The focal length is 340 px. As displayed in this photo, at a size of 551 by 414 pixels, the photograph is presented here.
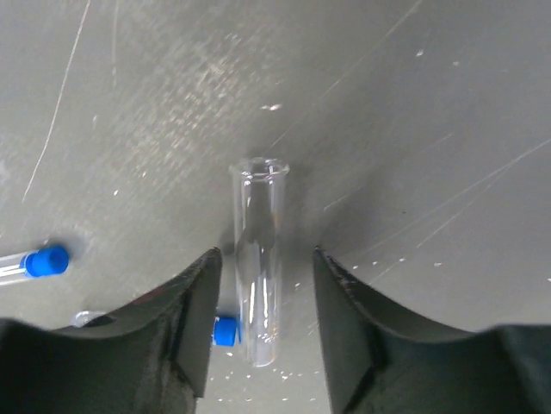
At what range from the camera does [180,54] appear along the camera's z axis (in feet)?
0.399

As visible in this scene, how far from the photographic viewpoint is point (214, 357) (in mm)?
182

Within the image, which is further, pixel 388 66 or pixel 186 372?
pixel 388 66

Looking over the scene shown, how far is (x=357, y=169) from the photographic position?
0.439 feet

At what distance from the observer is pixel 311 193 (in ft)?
0.458

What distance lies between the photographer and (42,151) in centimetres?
14.1

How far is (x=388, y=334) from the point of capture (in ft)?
0.202

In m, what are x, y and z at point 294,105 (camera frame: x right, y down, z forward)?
(0.007, -0.039, 0.126)

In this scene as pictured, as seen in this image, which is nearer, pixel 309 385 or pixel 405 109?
pixel 405 109

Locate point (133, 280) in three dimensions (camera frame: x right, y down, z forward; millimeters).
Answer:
(-70, 35, 165)

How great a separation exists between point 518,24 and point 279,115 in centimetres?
8.4

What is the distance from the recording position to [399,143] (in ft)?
0.422

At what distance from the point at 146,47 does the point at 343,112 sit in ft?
0.248

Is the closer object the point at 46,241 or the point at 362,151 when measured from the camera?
the point at 362,151

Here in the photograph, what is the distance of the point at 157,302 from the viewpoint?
0.087m

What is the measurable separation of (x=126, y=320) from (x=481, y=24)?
13.8 cm

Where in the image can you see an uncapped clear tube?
[258,276]

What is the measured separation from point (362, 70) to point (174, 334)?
0.104 metres
